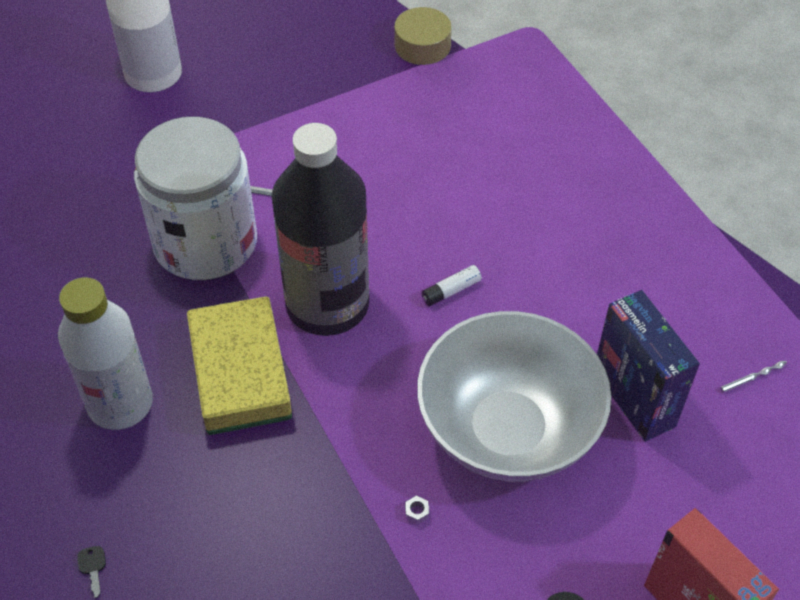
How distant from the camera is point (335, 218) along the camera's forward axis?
85.0cm

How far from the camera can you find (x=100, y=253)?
3.305ft

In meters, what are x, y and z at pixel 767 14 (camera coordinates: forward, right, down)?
(2.213, 0.680, -0.529)

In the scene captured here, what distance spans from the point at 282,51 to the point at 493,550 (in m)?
0.548

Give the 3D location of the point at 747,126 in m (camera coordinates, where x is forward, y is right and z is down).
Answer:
(2.043, 0.594, -0.296)

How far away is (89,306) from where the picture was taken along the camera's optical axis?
31.71 inches

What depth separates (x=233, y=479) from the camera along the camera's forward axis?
882 millimetres

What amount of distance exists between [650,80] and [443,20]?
105.3 cm

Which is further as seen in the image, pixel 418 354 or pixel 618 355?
pixel 418 354

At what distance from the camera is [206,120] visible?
0.945 m

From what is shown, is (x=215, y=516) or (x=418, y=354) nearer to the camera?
(x=215, y=516)

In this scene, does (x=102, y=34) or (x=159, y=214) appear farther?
(x=102, y=34)

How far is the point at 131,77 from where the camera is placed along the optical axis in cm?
111.3

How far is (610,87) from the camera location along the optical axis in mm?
2098

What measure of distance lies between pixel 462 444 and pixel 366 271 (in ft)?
0.506

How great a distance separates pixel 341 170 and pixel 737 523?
38.1cm

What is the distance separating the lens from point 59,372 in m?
0.937

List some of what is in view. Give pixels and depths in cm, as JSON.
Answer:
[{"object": "sponge", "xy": [238, 365], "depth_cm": 90.8}]
